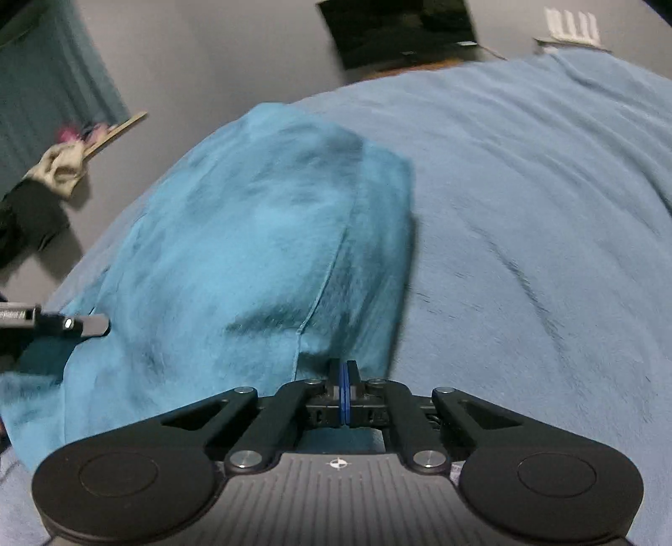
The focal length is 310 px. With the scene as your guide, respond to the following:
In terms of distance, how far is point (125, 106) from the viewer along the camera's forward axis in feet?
4.56

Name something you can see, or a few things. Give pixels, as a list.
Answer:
- teal garment [251,219]
- blue blanket [546,209]

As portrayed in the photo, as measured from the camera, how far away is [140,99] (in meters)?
1.46

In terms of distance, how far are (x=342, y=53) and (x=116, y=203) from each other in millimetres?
1580

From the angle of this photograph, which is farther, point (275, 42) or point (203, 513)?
point (275, 42)

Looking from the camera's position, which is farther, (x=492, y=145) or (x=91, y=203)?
(x=91, y=203)

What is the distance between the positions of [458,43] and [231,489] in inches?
68.63

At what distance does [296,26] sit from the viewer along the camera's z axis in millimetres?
1387

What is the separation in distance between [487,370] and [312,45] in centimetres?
203.9

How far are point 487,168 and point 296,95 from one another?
1920mm

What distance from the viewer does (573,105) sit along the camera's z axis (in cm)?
43.1

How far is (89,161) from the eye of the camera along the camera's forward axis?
129.6 cm

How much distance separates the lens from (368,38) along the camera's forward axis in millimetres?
1224

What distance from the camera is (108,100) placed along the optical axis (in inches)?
50.54

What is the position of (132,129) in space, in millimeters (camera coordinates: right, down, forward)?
(-1317, -1043, 1485)

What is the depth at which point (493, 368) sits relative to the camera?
0.21m

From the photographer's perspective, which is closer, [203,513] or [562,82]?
[203,513]

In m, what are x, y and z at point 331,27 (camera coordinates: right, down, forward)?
(-0.031, -1.415, 1.224)
